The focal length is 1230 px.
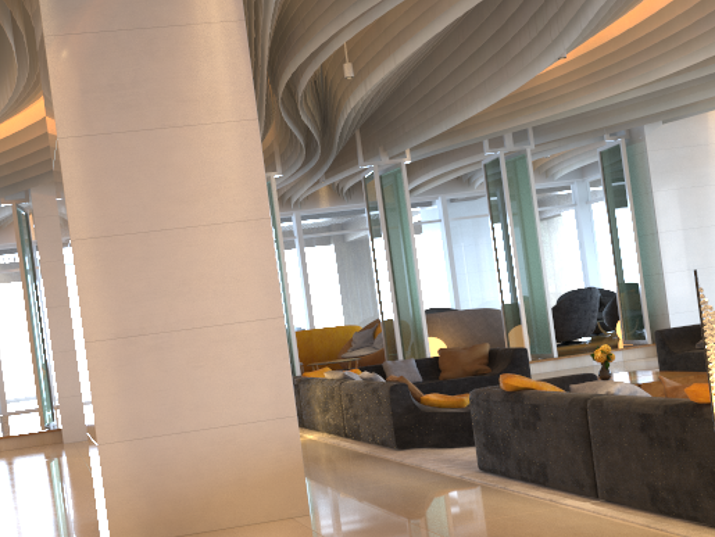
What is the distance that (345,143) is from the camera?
17.7 meters

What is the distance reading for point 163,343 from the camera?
747 centimetres

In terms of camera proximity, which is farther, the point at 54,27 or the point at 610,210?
the point at 610,210

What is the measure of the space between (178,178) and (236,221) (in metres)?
0.45

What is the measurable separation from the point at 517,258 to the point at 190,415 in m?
11.8

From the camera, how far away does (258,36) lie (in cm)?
1055

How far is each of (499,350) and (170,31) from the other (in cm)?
834

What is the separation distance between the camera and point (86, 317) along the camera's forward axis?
7357 millimetres

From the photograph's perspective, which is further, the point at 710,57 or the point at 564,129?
the point at 564,129

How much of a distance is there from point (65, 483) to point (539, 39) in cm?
638

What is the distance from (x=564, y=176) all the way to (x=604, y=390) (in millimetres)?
19796

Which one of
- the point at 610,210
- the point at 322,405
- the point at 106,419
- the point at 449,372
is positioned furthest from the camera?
the point at 610,210

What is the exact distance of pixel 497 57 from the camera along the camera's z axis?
13.6 m

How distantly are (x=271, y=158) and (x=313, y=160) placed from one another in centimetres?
118

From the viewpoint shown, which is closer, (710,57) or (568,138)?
(710,57)

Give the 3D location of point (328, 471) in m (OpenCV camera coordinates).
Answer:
(-0.23, 1.62, 9.79)

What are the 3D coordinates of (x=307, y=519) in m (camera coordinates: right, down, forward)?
(-0.31, 1.54, 7.47)

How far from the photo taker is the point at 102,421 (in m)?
7.34

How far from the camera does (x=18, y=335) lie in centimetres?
2386

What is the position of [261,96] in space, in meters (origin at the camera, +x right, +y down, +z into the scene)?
(-1.05, -1.87, 13.43)

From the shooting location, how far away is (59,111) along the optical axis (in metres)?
7.41

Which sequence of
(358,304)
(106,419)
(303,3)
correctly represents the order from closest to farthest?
(106,419), (303,3), (358,304)

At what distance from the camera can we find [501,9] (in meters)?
12.2
